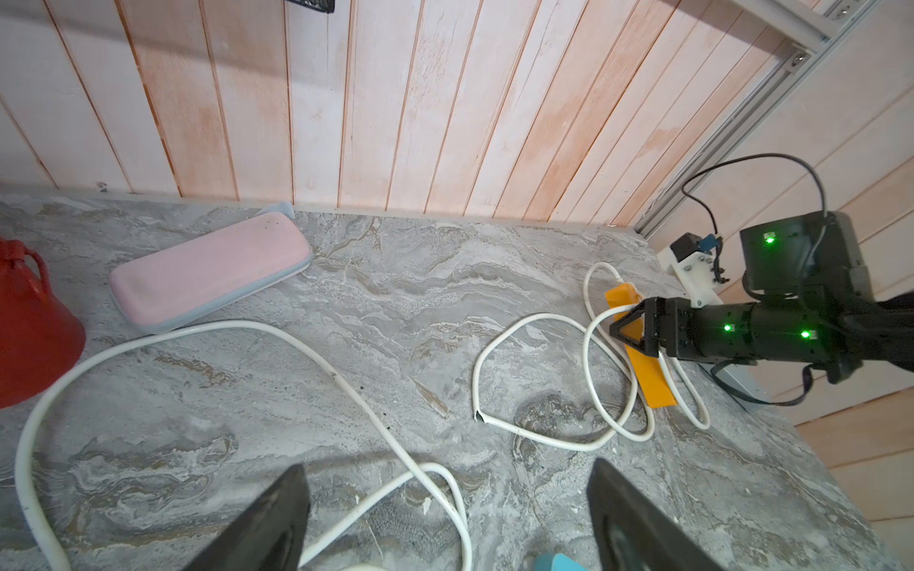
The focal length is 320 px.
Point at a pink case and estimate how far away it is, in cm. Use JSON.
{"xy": [169, 286], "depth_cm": 28.9}
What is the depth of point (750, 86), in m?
0.564
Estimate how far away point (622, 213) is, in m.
0.708
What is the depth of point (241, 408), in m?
0.285
